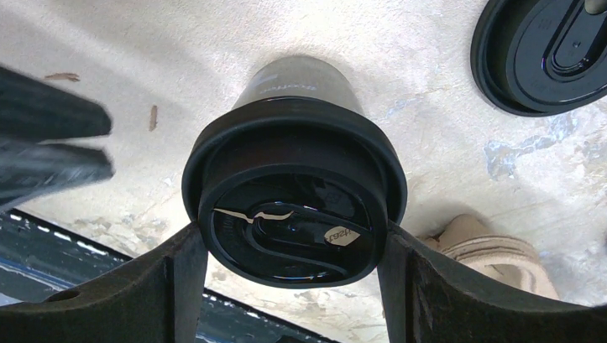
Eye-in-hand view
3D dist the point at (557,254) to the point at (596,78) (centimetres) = 16.6
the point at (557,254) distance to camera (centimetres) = 29.6
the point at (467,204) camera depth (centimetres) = 26.6
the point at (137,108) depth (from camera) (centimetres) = 22.5
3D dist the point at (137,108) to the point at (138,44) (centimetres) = 4.1
